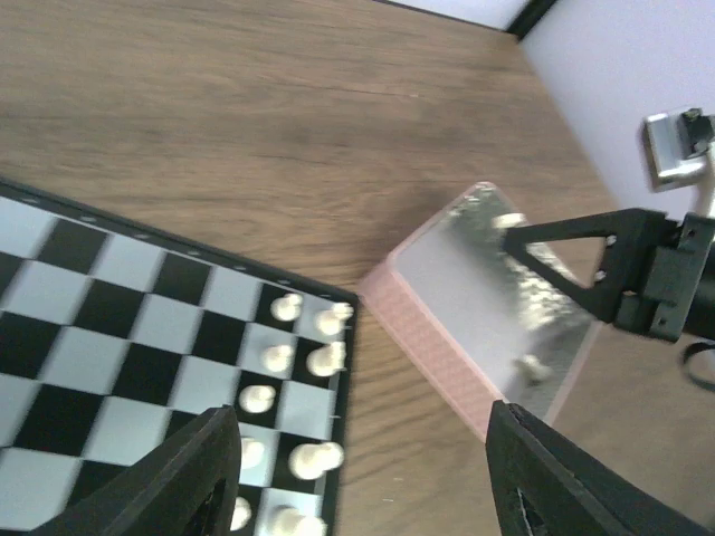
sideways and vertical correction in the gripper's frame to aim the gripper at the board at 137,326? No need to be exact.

left by 0.13 m, down by 0.06 m

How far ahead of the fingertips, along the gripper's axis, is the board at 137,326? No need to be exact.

0.14 m

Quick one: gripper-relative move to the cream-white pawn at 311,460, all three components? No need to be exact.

left by 0.03 m, down by 0.13 m, forward by 0.11 m

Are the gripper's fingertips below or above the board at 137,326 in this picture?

below

